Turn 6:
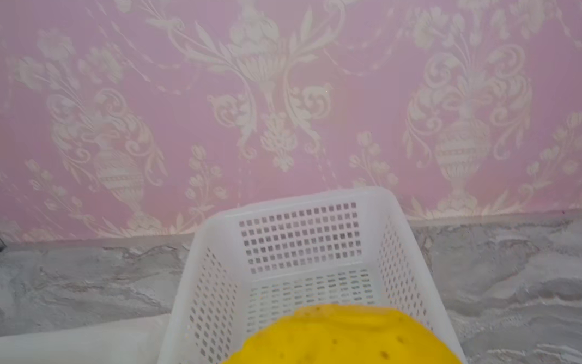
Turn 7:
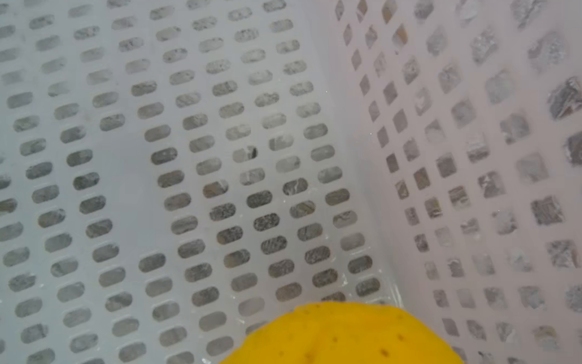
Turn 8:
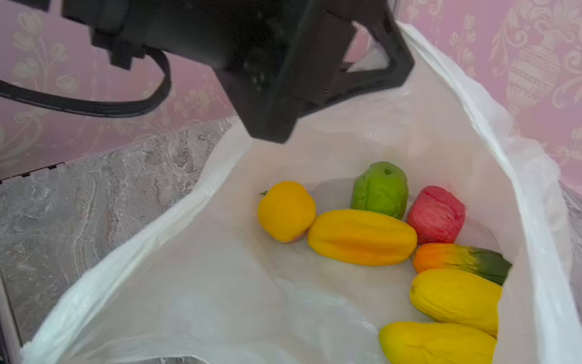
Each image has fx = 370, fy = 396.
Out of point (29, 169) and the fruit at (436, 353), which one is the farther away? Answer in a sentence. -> It's point (29, 169).
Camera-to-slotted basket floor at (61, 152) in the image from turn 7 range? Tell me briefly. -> Maybe 162 mm.
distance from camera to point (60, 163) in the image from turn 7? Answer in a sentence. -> Its depth is about 161 mm.
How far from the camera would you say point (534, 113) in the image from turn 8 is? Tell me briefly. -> Approximately 603 mm.
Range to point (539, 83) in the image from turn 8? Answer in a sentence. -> It's about 585 mm away.
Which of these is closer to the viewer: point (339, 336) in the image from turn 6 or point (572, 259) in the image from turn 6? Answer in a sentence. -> I'd say point (339, 336) in the image from turn 6.
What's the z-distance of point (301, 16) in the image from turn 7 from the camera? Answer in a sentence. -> It's 171 mm away.
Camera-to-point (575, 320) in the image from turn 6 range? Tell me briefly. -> Estimated at 385 mm.
